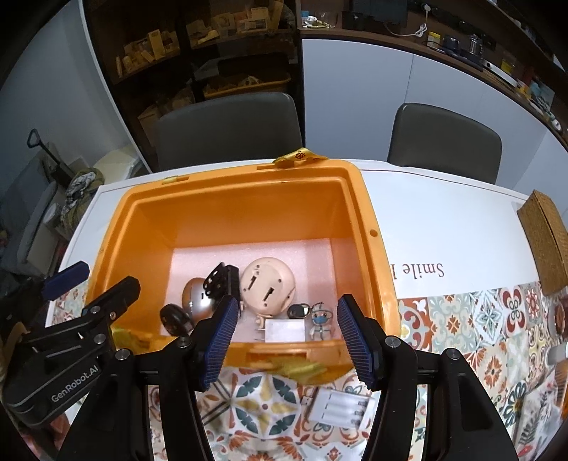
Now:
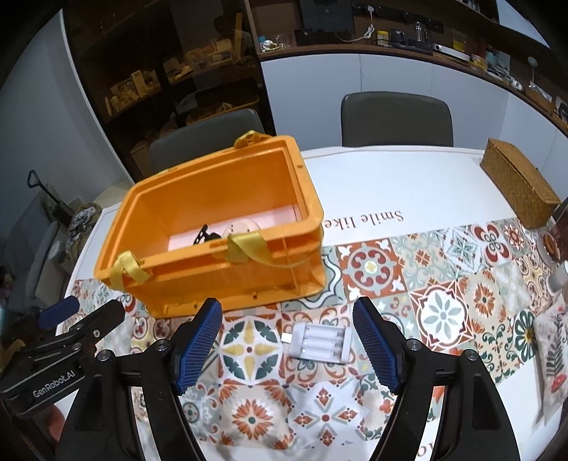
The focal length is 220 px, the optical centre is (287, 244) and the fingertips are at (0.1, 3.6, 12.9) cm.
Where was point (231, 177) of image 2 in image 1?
[263, 199]
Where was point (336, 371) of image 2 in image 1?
[349, 434]
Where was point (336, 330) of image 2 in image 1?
[358, 399]
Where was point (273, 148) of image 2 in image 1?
[328, 175]
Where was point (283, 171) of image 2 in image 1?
[333, 203]
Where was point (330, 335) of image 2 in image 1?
[351, 403]
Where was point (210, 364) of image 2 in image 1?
[221, 413]
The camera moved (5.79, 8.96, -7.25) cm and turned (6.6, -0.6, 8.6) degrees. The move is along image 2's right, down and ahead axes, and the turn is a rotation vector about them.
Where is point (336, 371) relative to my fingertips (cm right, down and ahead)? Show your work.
Same point in image 1: (349, 434)
Lens distortion: too large to triangulate
Depth by eye: about 23.4 cm
Right of the camera: about 6.0 cm
Down from the camera: about 15.7 cm
From the fingertips = (right, down, depth) - fingertips = (6.0, 15.7, 23.4) - (0.1, 3.6, 12.9) = (5.9, 12.1, 10.5) cm
Between the fingers? no
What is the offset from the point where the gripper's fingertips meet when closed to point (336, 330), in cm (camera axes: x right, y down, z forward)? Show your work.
Same point in image 1: (358, 399)
Lens distortion: too large to triangulate
Depth by eye: about 25.9 cm
Right of the camera: about 6.2 cm
Down from the camera: about 11.0 cm
From the fingertips = (right, down, depth) - fingertips = (6.2, 11.0, 25.9) - (0.1, 3.6, 12.9) = (6.1, 7.4, 13.0) cm
Between the fingers? no
